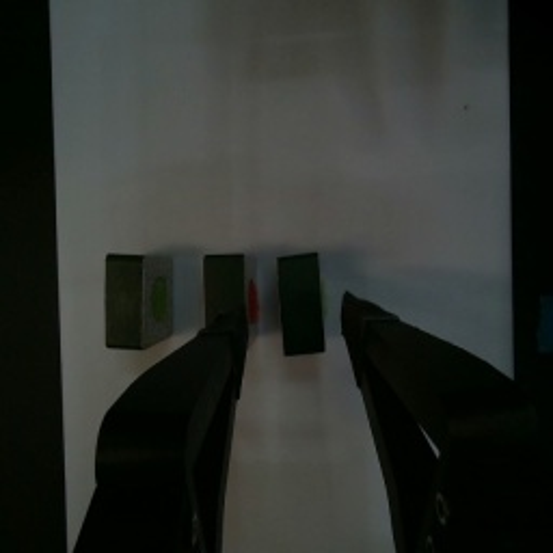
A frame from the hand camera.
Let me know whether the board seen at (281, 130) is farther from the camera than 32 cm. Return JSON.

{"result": false}

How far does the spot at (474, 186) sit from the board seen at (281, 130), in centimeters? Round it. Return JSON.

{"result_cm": 11}

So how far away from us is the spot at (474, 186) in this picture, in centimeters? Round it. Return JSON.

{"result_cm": 18}

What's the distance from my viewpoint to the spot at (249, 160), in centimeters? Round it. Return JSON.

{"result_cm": 19}

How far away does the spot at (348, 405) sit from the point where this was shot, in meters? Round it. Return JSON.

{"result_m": 0.19}

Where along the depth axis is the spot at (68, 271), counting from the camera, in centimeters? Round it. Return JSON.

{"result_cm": 20}

